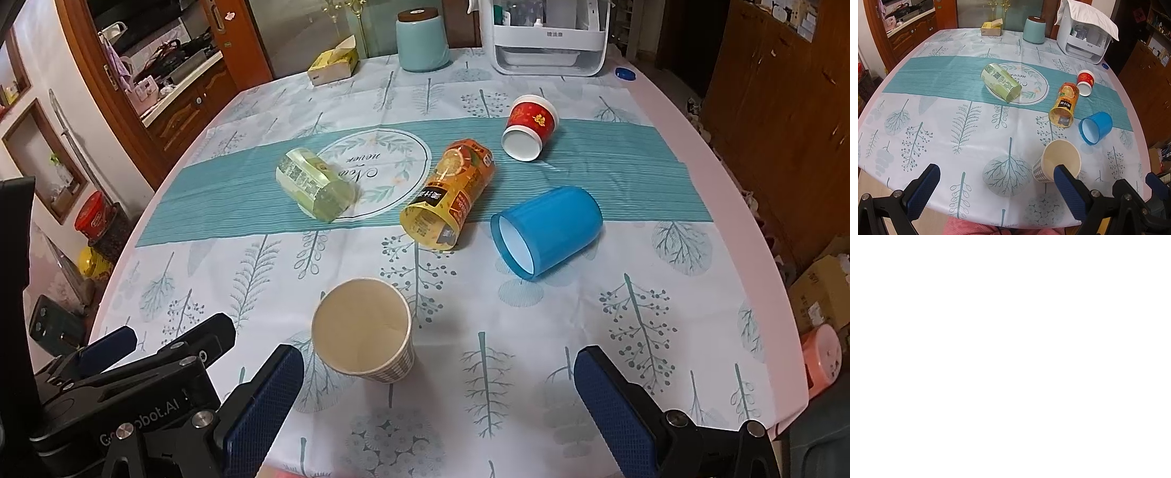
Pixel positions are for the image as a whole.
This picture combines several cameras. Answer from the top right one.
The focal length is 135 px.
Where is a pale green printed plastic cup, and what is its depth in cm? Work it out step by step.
Pixel: (1001, 83)
Edge pixels: (984, 67), (1016, 98)
Size in the image = √((1016 − 984)² + (98 − 67)²) = 45 px
Physical size ≈ 12.2 cm
Depth = focal length × physical size ÷ size in the image = 135 × 12.2 ÷ 45 = 36.6 cm
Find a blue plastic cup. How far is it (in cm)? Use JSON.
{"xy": [1096, 128], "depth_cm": 27.9}
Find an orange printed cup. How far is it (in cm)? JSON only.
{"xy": [1064, 106], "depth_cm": 29.6}
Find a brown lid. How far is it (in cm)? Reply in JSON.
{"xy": [1037, 19], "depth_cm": 51.0}
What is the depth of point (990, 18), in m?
0.68
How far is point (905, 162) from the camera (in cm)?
26.0
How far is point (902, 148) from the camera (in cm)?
27.8
